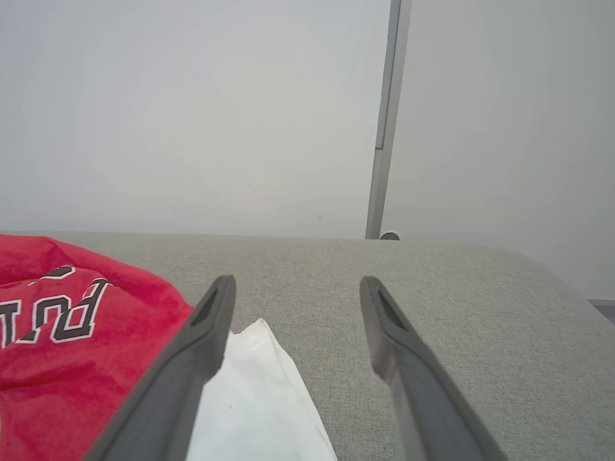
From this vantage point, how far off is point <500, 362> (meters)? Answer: Approximately 0.261 m.
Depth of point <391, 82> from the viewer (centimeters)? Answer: Approximately 54.1 cm.
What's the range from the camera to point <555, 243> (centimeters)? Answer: Approximately 67.9 cm.
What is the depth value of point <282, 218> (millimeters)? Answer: Approximately 643 mm.
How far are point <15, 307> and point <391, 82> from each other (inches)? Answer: Approximately 22.6 in.
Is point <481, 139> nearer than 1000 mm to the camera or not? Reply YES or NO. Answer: YES.
